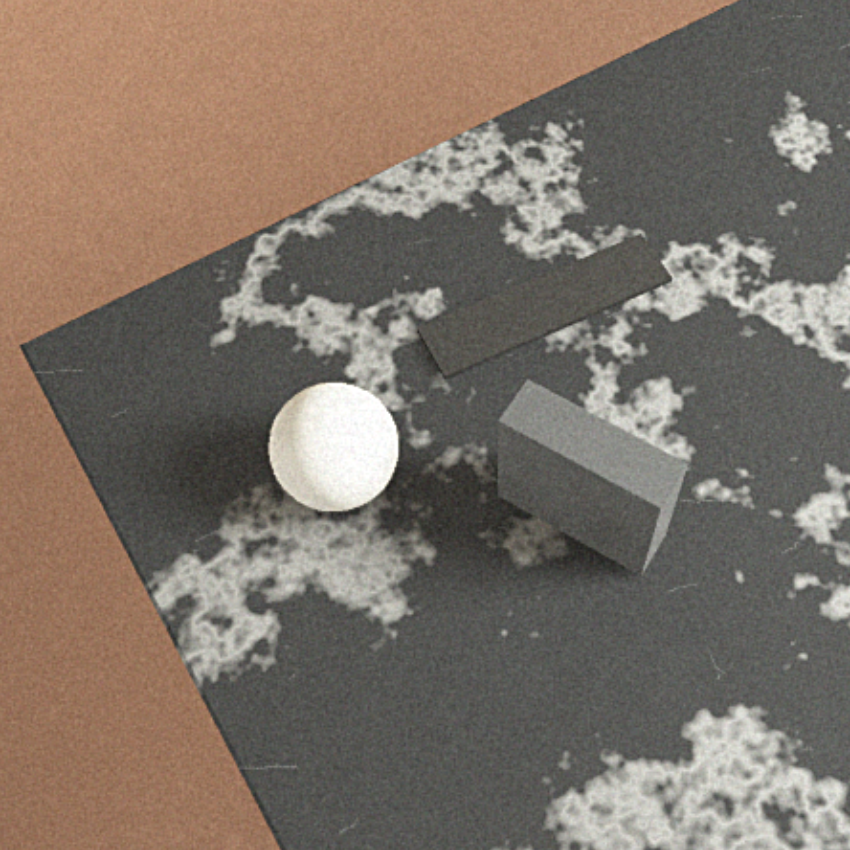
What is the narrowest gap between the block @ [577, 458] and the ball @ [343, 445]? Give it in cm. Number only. 4.3
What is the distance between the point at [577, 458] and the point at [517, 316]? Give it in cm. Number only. 12.7
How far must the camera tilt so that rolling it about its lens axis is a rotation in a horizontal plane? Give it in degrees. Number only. 29
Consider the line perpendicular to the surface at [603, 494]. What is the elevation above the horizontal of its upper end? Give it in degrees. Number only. 0
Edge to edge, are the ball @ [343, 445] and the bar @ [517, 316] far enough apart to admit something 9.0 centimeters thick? No.
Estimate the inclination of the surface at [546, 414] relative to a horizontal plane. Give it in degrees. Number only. 0
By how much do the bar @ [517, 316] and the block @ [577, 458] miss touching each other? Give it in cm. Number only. 5.2
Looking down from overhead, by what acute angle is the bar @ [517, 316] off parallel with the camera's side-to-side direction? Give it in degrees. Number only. 25
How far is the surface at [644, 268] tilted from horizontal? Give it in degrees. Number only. 0
